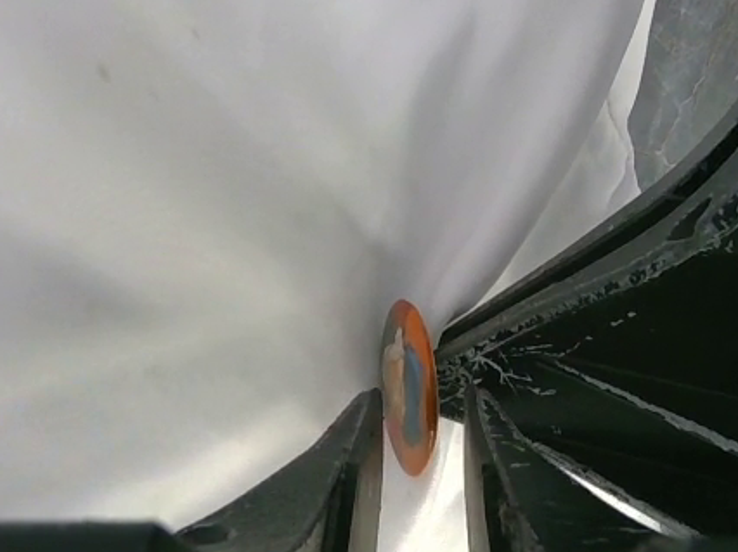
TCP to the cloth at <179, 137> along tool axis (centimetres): 4.2
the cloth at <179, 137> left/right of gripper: left
